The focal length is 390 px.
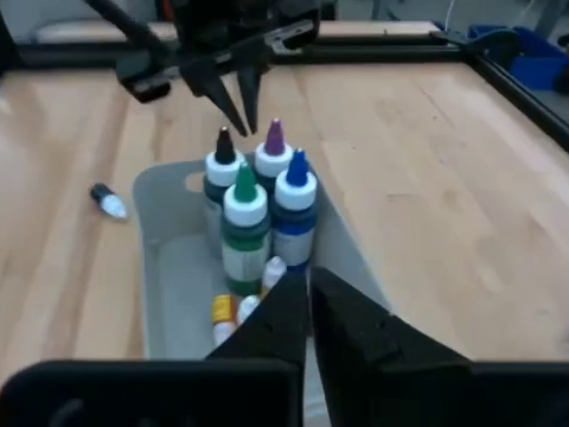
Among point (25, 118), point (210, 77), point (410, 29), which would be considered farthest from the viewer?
point (410, 29)

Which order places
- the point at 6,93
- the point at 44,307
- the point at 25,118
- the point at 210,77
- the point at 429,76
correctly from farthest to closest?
the point at 429,76 > the point at 6,93 > the point at 25,118 > the point at 210,77 > the point at 44,307

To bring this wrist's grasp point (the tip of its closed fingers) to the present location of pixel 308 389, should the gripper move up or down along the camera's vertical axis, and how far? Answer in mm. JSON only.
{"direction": "down", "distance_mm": 97}

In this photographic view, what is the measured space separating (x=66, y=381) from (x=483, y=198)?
0.442 meters

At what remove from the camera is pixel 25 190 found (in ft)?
1.225

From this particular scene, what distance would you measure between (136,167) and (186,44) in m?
0.150

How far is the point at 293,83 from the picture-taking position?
1.856 feet

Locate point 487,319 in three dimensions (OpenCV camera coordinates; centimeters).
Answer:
(15.9, 8.3, 30.8)

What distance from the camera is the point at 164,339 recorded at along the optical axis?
27.2cm

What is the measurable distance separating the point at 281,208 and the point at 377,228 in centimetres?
14.4

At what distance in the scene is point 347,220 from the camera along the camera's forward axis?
37.7 centimetres

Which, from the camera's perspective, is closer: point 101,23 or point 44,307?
point 44,307

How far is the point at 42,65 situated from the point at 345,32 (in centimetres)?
48.3

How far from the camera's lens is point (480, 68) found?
62.6 cm

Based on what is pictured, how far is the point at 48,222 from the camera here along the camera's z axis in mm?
347

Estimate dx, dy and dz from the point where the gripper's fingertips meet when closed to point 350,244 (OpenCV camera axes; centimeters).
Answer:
(3.6, 0.2, 14.6)

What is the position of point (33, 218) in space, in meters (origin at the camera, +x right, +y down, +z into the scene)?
(-0.232, 0.005, 0.348)

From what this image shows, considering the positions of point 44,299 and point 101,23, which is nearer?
point 44,299

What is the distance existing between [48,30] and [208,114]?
13.40 inches

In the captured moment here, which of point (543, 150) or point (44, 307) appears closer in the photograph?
point (44, 307)

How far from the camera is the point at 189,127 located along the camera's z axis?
18.49 inches

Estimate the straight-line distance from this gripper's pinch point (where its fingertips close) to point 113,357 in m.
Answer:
0.214

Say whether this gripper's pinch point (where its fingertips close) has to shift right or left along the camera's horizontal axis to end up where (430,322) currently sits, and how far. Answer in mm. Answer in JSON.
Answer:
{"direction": "right", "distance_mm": 106}

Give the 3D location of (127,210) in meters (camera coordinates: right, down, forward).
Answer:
(-0.150, -0.003, 0.365)

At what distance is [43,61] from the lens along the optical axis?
0.534 meters

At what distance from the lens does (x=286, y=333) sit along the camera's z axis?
0.068m

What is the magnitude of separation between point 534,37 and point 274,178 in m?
2.595
